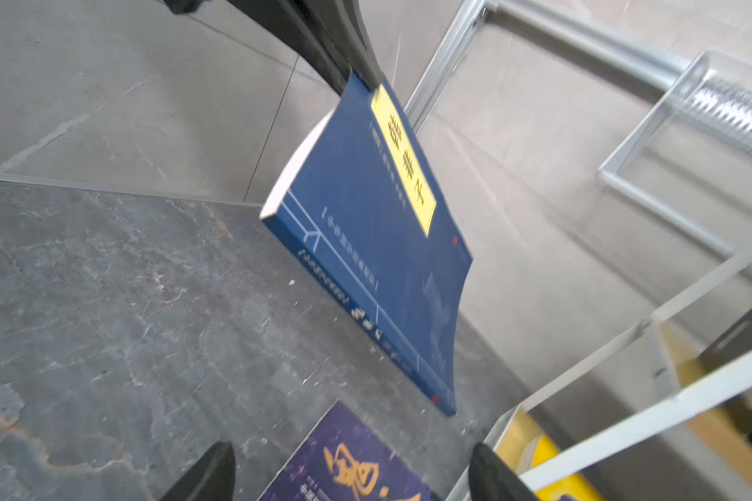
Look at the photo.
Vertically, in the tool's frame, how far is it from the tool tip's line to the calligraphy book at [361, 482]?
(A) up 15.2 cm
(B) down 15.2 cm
B
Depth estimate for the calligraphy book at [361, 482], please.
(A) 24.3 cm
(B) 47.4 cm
A
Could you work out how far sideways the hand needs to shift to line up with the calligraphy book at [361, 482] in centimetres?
right 0.4 cm
